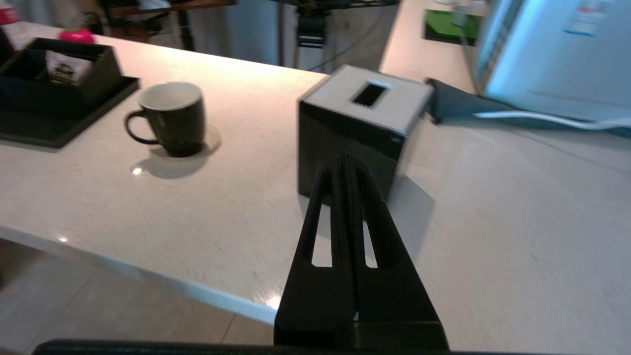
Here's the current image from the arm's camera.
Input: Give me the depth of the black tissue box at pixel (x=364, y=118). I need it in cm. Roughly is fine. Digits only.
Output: 33
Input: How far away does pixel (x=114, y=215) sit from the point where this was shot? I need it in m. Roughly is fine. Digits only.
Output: 0.42
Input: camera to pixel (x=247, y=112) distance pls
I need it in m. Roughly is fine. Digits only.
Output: 0.62
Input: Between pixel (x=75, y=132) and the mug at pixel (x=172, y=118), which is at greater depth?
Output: pixel (x=75, y=132)
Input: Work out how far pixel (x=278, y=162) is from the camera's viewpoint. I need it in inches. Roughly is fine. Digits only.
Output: 20
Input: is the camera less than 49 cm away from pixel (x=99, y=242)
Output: yep
